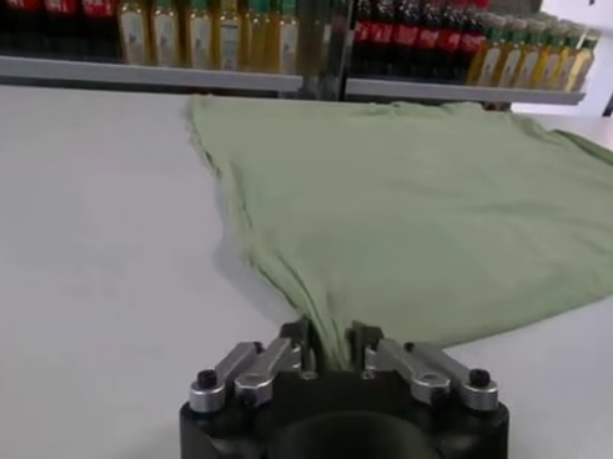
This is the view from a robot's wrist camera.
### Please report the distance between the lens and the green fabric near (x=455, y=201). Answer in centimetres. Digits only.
40.4

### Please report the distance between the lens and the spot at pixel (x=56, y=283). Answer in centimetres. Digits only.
25.2

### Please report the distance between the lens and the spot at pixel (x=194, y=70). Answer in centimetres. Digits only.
98.5

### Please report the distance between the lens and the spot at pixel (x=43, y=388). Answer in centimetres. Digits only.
19.4

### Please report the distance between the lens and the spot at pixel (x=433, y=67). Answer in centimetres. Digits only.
119.7

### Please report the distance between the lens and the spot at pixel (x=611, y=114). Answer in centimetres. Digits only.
131.3

